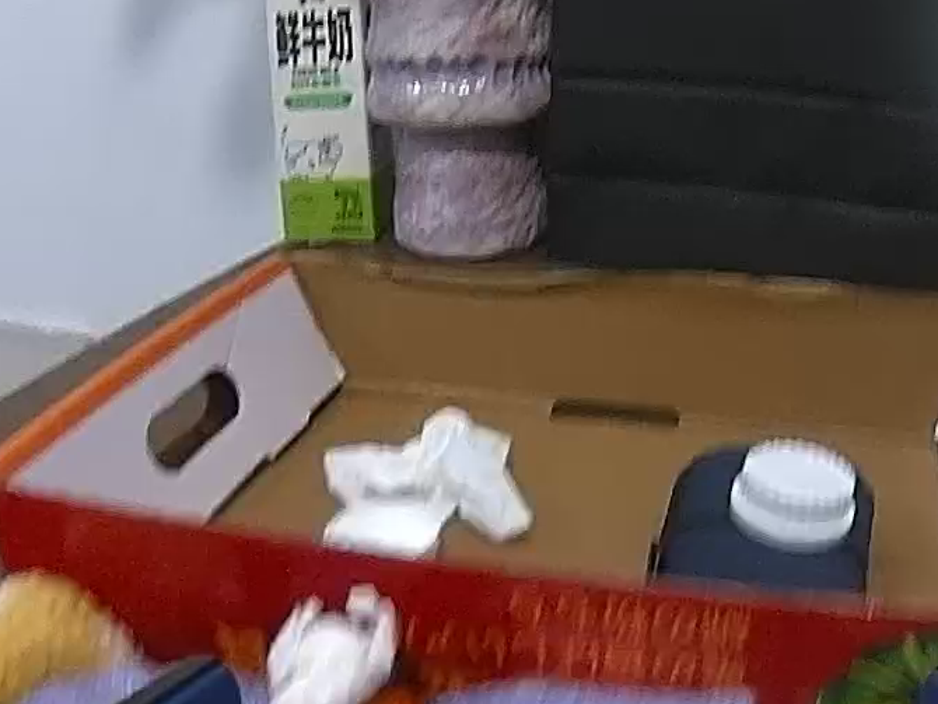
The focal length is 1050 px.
the white bottle cap at [794, 487] width, estimated (mm) = 40
the white bottle cap at [794, 487] camera distance (mm) = 328
